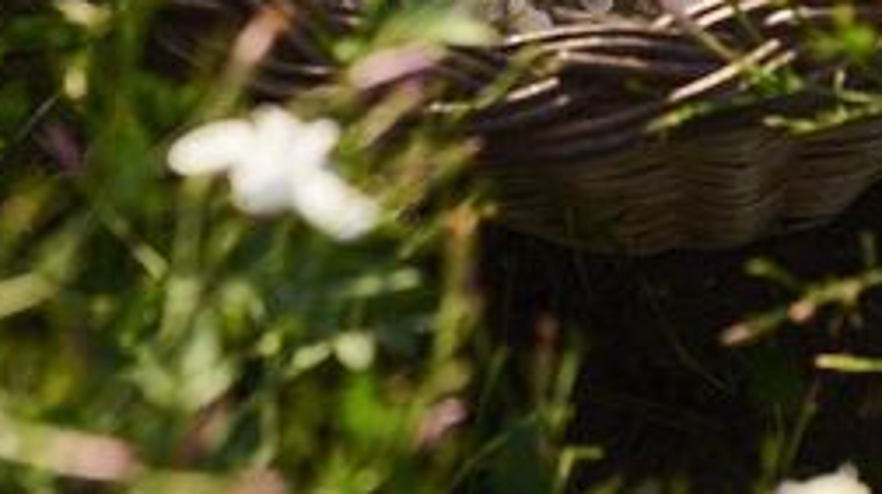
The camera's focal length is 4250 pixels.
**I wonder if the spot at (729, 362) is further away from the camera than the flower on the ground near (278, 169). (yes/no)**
yes

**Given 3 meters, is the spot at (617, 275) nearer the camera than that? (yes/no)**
yes

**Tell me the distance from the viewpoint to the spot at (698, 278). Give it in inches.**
The depth is 45.7 inches.

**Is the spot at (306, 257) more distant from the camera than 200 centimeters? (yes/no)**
no

